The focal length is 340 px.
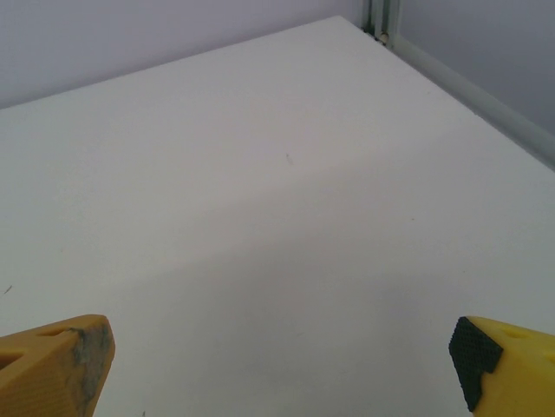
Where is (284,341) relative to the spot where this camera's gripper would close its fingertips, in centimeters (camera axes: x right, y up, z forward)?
(0.1, -3.2, 7.8)

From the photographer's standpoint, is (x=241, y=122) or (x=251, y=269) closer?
(x=251, y=269)

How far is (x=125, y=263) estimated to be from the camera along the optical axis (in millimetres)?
217

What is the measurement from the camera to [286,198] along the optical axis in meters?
0.238

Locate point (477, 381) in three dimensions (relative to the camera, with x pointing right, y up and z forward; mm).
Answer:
(49, -43, 83)

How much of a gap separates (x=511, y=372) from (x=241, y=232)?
0.555 ft

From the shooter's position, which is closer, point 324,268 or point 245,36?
point 324,268

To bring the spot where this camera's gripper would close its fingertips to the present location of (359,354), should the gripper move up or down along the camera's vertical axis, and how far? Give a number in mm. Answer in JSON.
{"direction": "down", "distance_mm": 35}

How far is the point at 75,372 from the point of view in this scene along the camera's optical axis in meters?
0.080

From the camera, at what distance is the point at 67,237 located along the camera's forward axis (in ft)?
0.783

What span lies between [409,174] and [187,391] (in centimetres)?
19.2

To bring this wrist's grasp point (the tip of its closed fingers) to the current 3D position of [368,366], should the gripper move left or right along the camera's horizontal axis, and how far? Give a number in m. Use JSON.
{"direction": "right", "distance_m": 0.041}

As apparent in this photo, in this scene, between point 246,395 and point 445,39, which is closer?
point 246,395

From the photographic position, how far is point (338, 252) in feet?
0.666

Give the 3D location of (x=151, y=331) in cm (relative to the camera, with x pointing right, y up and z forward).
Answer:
(-7.0, -6.7, 18.4)

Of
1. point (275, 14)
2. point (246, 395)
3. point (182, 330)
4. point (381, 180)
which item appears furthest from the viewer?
point (275, 14)

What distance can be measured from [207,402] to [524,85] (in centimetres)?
35.4

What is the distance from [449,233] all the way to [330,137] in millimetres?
120

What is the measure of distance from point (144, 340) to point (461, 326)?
0.157m

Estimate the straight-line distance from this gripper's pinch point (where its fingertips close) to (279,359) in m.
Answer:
0.082

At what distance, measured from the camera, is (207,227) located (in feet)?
0.751

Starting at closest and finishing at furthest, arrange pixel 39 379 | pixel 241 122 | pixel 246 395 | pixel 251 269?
pixel 39 379 < pixel 246 395 < pixel 251 269 < pixel 241 122

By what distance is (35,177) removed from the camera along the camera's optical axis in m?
0.291

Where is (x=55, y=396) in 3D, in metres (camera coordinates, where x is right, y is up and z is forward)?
(-0.049, -0.041, 0.073)

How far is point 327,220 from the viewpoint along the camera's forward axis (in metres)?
0.220

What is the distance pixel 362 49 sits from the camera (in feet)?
1.226

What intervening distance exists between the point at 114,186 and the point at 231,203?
103 millimetres
